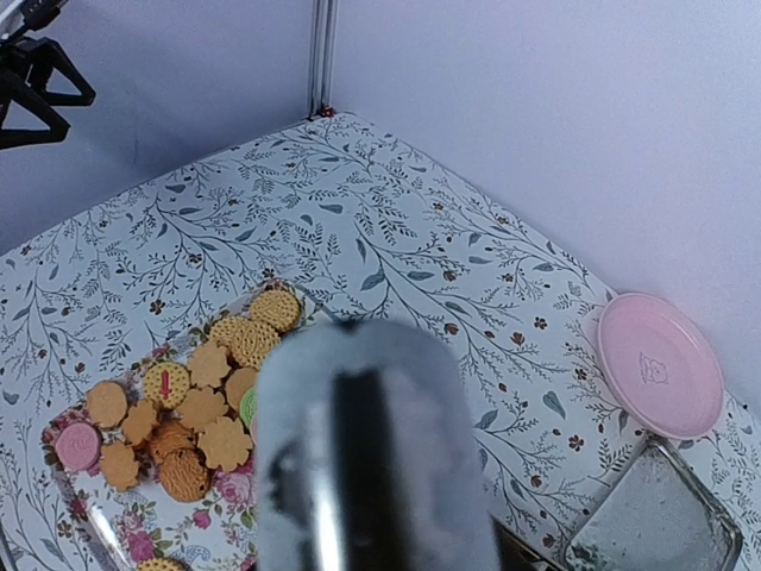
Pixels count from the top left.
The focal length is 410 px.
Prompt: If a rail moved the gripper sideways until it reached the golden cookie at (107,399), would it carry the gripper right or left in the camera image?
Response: left

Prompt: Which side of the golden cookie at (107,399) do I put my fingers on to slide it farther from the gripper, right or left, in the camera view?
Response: right

